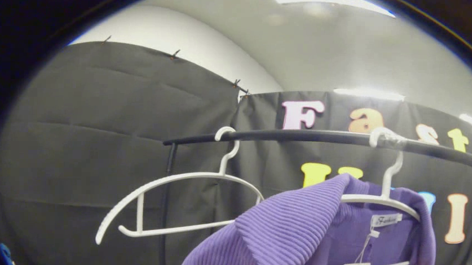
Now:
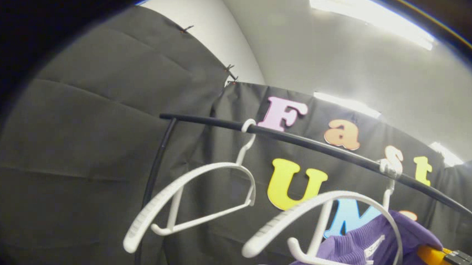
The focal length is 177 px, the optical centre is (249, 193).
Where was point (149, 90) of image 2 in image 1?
[162, 120]
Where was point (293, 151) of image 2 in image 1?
[320, 152]
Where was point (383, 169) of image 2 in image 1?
[375, 140]
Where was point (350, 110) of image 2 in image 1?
[367, 98]
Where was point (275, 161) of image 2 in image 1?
[304, 166]
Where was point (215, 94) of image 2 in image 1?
[231, 111]
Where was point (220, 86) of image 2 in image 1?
[234, 102]
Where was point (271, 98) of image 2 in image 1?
[284, 103]
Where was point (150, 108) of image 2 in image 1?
[169, 136]
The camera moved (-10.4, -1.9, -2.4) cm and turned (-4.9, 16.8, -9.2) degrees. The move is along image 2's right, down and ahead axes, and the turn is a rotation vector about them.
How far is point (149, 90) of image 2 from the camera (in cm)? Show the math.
In image 1: (162, 120)
Lens distortion: too large to triangulate
Depth by eye ≈ 65.4 cm
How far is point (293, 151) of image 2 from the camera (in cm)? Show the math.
In image 1: (320, 152)
Lens distortion: too large to triangulate
Depth by eye ≈ 105.7 cm
